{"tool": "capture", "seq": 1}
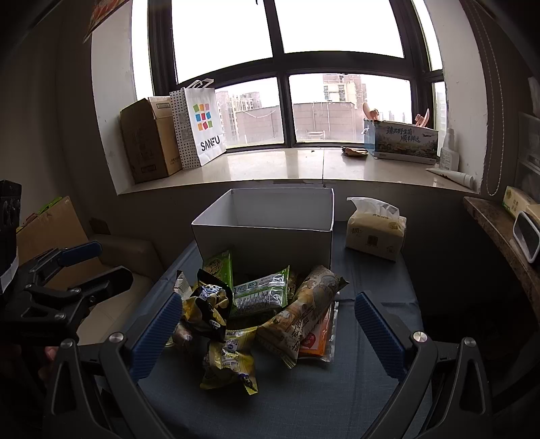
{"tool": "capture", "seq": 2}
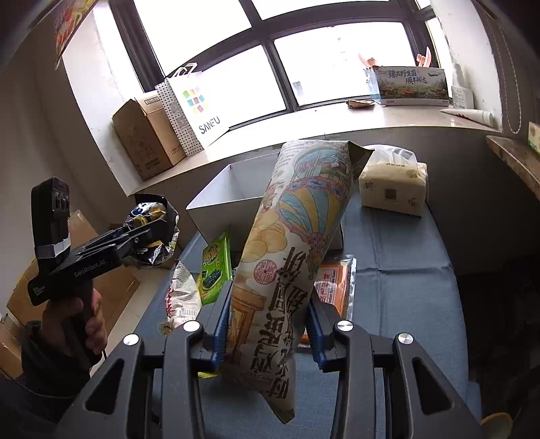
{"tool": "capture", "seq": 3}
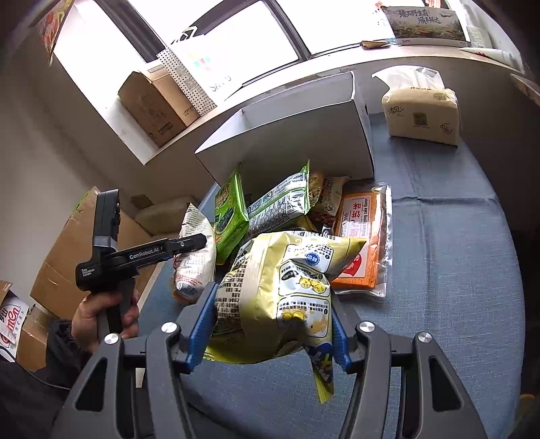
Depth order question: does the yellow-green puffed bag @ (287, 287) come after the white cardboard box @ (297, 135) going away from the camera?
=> nope
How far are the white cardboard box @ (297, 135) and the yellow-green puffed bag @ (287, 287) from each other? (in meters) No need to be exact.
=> 0.23m
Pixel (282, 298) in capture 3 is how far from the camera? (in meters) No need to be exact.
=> 0.09m
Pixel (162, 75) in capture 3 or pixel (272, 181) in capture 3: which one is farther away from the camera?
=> pixel (162, 75) in capture 3
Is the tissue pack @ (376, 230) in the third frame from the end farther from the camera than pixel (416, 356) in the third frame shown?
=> yep
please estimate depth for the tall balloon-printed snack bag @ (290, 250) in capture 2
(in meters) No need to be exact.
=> 0.09m
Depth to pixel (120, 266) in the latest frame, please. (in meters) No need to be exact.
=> 0.18m
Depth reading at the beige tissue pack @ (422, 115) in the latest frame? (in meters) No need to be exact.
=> 0.21m
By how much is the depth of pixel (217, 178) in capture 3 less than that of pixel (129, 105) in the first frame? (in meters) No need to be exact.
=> 0.36m
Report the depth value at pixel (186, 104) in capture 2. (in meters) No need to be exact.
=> 0.76m
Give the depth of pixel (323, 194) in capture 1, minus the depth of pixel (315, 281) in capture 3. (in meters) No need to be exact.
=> 0.42m
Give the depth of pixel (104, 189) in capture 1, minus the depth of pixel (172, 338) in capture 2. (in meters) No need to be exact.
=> 0.74m
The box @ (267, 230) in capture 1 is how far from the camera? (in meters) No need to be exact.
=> 0.37m
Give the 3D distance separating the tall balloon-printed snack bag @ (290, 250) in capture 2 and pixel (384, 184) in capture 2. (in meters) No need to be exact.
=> 0.33m
